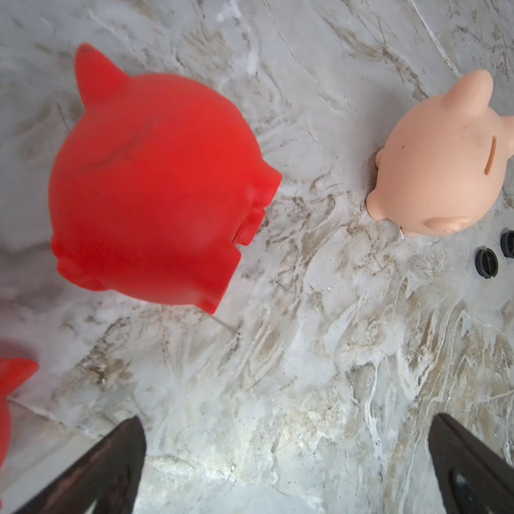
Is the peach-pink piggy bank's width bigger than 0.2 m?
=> no
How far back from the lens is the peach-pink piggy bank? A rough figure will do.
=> around 0.22 m
